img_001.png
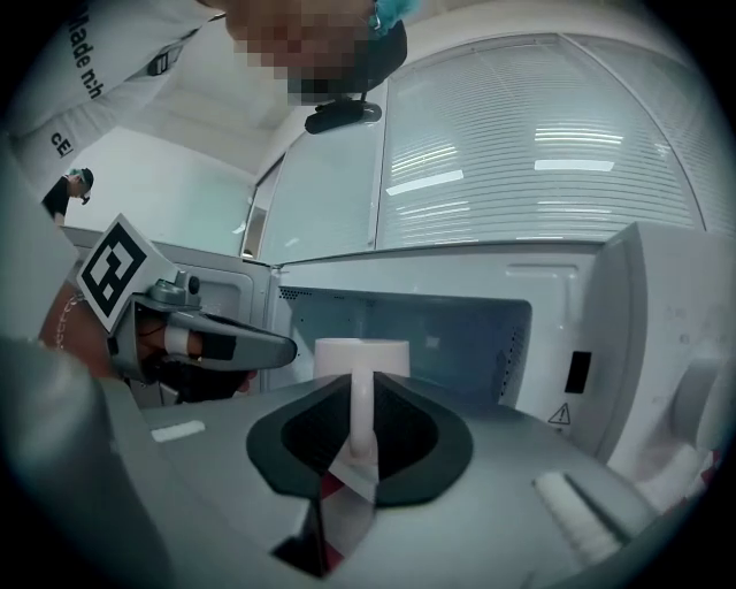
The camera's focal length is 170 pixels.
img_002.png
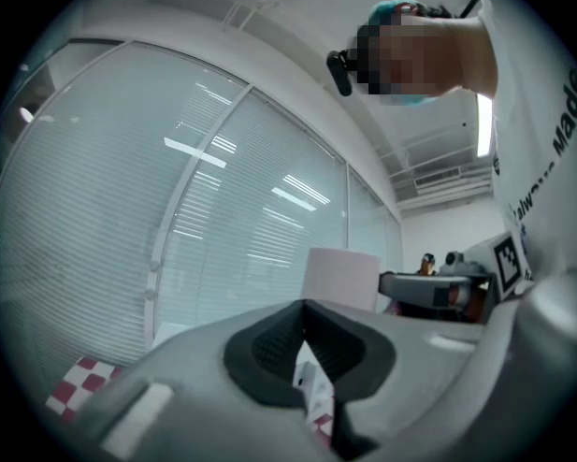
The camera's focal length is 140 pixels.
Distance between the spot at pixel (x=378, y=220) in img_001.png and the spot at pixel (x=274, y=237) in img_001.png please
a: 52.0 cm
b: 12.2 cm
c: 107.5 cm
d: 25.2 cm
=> c
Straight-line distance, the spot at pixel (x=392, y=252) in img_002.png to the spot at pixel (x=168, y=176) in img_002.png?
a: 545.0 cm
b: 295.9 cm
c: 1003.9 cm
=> b
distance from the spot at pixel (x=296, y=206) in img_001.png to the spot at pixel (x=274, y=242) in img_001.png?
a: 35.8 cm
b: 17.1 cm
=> a
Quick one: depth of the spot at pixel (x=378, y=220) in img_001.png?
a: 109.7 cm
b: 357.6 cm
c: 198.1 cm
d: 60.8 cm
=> d
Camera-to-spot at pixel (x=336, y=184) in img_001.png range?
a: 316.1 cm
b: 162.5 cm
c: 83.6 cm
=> c
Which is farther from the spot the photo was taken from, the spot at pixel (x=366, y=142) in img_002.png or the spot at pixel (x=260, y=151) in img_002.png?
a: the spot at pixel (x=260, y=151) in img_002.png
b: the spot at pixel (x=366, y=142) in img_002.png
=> b
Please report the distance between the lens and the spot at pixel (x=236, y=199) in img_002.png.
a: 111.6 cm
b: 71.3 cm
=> b
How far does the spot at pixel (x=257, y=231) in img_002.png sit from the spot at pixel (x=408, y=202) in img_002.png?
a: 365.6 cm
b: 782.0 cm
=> a
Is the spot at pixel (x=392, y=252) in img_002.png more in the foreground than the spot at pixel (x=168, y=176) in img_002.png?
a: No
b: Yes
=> a
